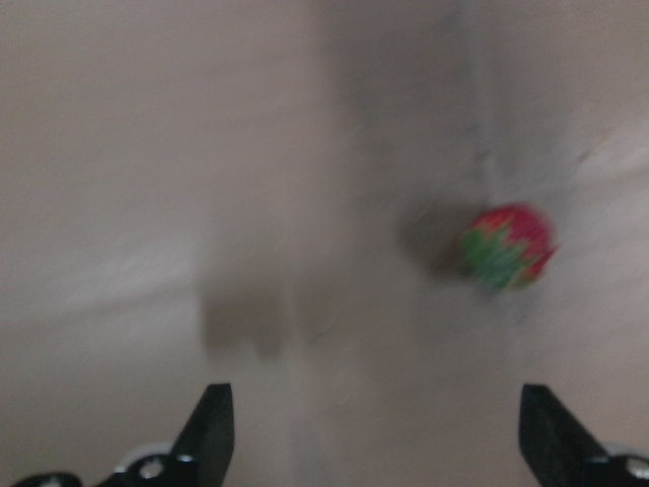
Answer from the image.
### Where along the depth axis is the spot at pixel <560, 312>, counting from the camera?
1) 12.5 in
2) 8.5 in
2)

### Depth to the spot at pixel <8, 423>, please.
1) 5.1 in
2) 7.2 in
2)

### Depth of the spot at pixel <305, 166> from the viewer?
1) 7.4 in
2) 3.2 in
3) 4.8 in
1)

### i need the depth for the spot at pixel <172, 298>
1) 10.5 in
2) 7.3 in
2)

